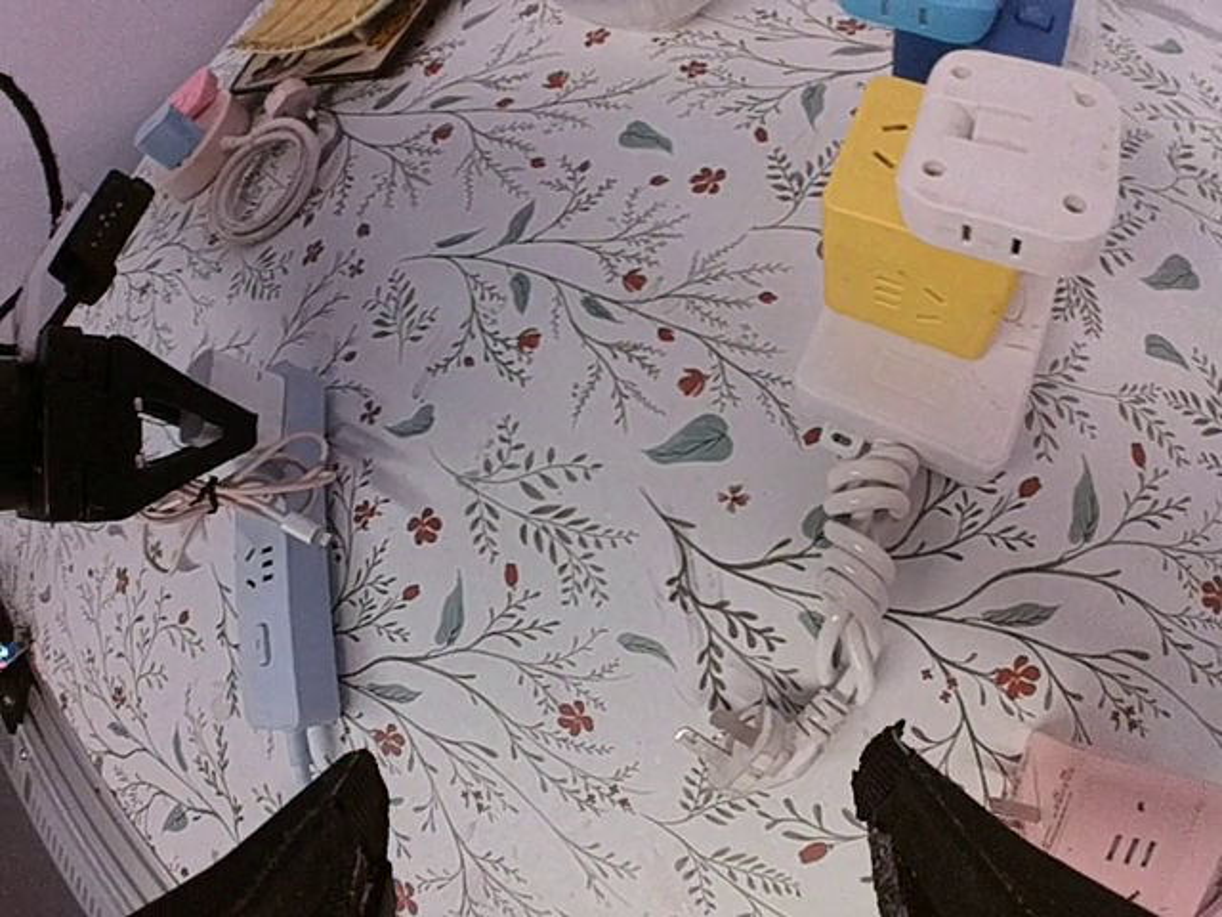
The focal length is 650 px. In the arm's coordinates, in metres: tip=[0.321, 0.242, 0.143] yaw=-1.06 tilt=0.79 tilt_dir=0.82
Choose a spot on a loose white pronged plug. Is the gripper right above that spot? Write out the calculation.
Loose white pronged plug: pixel (764, 746)
Where the gripper would land: (727, 718)
Gap right in the picture ≈ 0.012 m
Gap up in the picture ≈ -0.009 m
Picture right, in the arm's axes = (cos(yaw), sin(yaw)) = (cos(-1.06), sin(-1.06)) = (0.489, -0.872)
Picture up, in the arm's axes = (-sin(yaw), cos(yaw)) = (0.872, 0.489)
Move = gap right × picture right + gap up × picture up = 0.012 × (0.489, -0.872) + (-0.009) × (0.872, 0.489) = (-0.002, -0.015) m
Target = tip + move = (0.321, 0.242) + (-0.002, -0.015) = (0.319, 0.227) m
Distance to move = √((-0.002)² + (-0.015)²) = 0.015 m
Lined up (within 0.02 m)? 0.015 < 0.02, so yes
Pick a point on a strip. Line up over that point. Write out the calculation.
Strip: pixel (277, 574)
Where the gripper would land: (727, 718)
Gap right in the picture ≈ -0.190 m
Gap up in the picture ≈ 0.053 m
Picture right, in the arm's axes = (cos(yaw), sin(yaw)) = (cos(-1.06), sin(-1.06)) = (0.489, -0.872)
Picture up, in the arm's axes = (-sin(yaw), cos(yaw)) = (0.872, 0.489)
Move = gap right × picture right + gap up × picture up = -0.190 × (0.489, -0.872) + 0.053 × (0.872, 0.489) = (-0.047, 0.192) m
Target = tip + move = (0.321, 0.242) + (-0.047, 0.192) = (0.274, 0.434) m
Distance to move = √((-0.047)² + 0.192²) = 0.198 m
Lined up before moving (within 0.02 m)? 0.198 ≥ 0.02, so no
